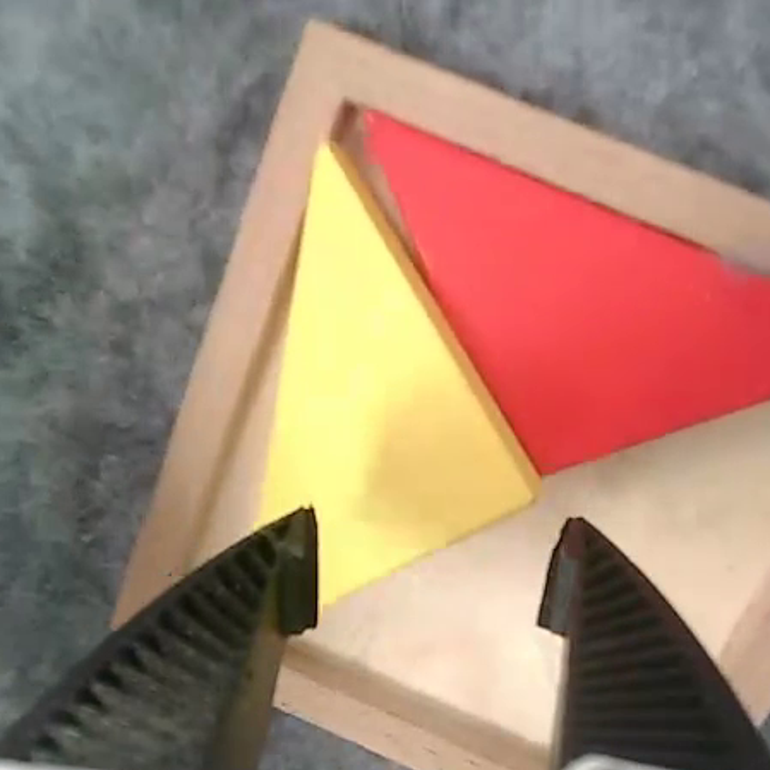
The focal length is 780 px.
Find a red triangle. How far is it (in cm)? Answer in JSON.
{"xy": [613, 335], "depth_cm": 12.8}
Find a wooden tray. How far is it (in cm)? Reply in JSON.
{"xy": [750, 513], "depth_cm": 13.6}
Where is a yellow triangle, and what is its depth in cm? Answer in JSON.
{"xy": [391, 438], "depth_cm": 13.5}
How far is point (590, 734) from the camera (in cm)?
8.1
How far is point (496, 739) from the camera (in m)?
0.15
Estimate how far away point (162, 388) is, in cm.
15.0
